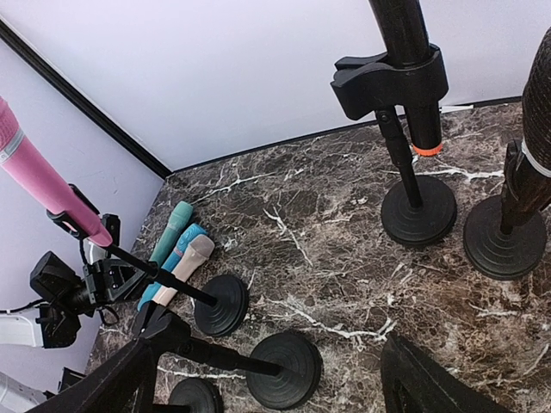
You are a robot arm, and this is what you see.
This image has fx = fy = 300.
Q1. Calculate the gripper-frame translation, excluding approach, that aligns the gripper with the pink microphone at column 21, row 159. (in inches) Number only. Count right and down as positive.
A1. [-8.0, -1.7]

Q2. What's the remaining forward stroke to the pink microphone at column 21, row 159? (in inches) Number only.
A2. 4.7

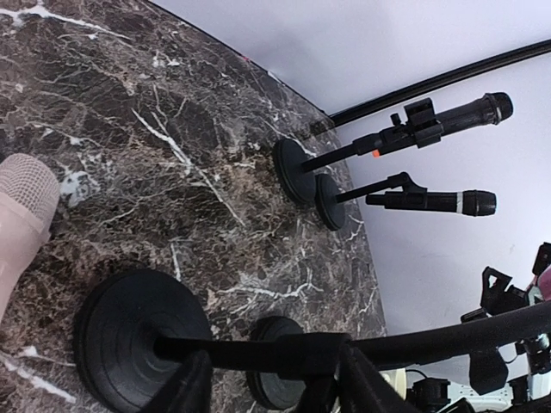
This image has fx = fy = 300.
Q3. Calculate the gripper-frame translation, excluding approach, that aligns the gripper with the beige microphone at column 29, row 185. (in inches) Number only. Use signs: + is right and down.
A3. [-4.7, -2.0]

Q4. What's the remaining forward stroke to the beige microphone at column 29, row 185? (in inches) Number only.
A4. 1.6

